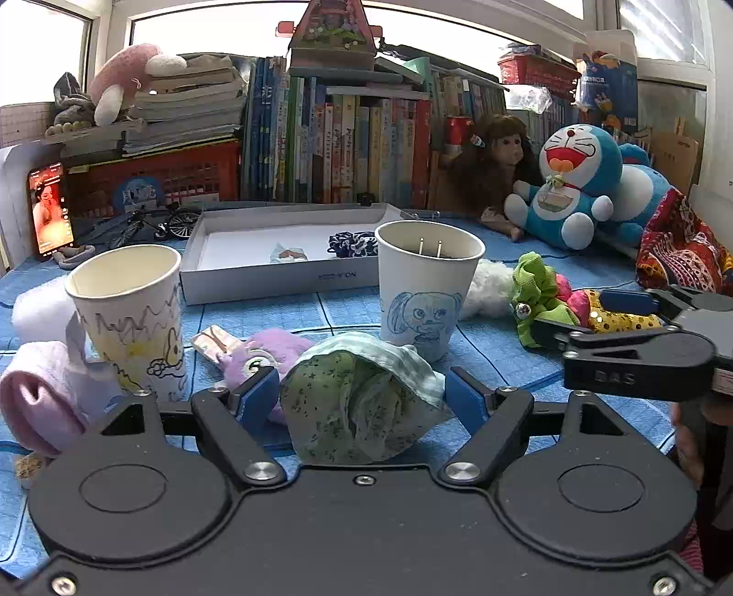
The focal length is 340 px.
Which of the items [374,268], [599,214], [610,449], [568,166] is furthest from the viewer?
[568,166]

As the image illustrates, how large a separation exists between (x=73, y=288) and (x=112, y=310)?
0.140ft

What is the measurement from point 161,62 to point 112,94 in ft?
0.325

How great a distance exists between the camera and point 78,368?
0.451 ft

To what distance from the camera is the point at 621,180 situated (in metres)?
0.472

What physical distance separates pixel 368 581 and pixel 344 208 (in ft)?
1.772

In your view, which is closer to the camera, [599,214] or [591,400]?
[591,400]

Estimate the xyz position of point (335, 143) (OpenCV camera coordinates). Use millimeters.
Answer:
(-56, -278, 610)

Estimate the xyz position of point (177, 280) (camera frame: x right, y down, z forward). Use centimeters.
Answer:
(-11.0, -0.5, 17.9)

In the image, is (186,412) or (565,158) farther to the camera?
(565,158)

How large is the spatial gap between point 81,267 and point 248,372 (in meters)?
0.130

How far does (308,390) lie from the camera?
0.139m

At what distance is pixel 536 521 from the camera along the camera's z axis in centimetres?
4.2

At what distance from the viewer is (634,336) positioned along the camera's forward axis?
0.468 ft

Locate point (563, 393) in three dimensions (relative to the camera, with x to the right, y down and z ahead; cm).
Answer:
(15.1, 7.8, 21.9)

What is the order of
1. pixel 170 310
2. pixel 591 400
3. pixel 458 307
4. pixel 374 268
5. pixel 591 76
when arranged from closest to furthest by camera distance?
pixel 591 400, pixel 170 310, pixel 458 307, pixel 374 268, pixel 591 76

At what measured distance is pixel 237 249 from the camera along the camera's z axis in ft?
1.397

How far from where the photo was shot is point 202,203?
53.2cm

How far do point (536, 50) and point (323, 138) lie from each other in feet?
1.876

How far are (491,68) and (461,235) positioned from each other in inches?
31.77

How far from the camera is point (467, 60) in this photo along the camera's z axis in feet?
2.432

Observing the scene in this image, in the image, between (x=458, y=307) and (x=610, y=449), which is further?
(x=458, y=307)

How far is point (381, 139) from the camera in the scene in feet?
2.090
